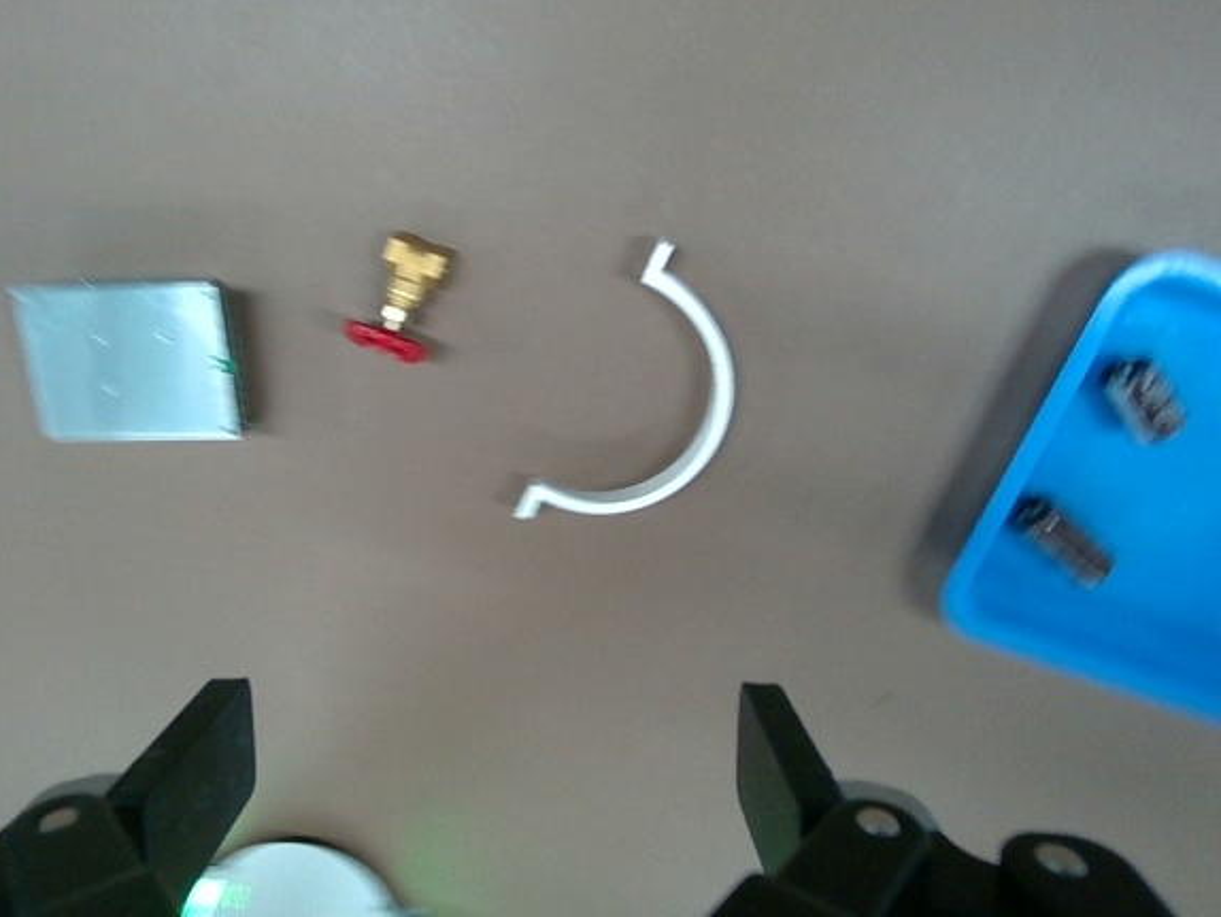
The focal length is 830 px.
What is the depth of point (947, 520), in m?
0.550
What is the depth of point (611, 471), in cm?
55.4
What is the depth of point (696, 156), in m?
0.491
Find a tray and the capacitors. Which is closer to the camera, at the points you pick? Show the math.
Tray: pixel (1136, 622), depth ≈ 55.9 cm
Capacitors: pixel (1139, 398), depth ≈ 48.8 cm
Depths: 48.8 < 55.9
Closer: capacitors
